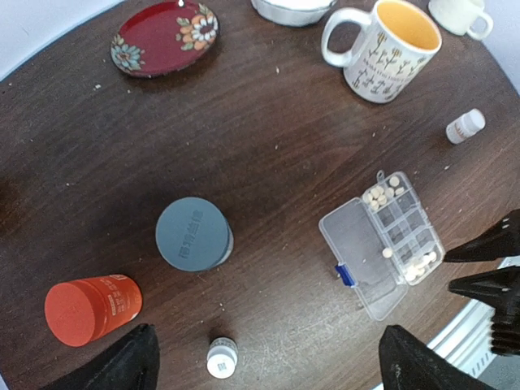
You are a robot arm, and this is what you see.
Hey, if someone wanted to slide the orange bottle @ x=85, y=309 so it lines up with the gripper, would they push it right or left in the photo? Right
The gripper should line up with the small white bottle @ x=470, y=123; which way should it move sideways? Right
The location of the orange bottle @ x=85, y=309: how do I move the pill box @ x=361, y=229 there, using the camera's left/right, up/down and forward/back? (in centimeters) Left by 24.4 cm, down by 4.8 cm, back by 13.9 cm
